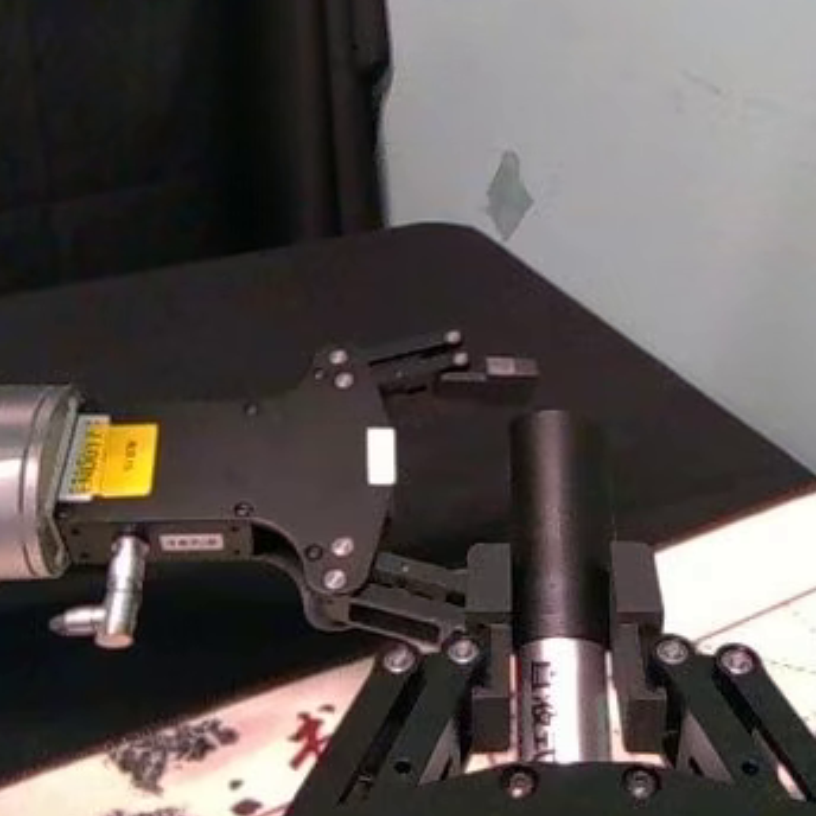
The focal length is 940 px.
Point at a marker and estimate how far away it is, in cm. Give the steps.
Location: (558, 527)
Edge pixels: (513, 587), (610, 587)
Size in pixels = 610 - 513 = 97 px
Actual size: about 1.7 cm
Depth = focal length * actual size / size in pixels = 940 * 1.7 / 97 = 16.5 cm
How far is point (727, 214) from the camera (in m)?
0.54
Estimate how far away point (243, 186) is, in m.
0.90
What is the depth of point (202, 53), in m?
0.83
